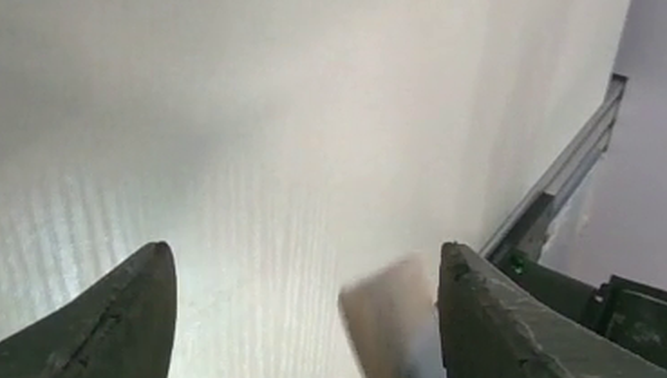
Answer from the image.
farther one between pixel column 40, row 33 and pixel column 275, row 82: pixel column 275, row 82
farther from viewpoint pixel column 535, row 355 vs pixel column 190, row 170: pixel column 190, row 170
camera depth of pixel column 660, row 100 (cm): 73.6
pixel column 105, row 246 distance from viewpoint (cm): 19.0
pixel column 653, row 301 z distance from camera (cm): 46.4
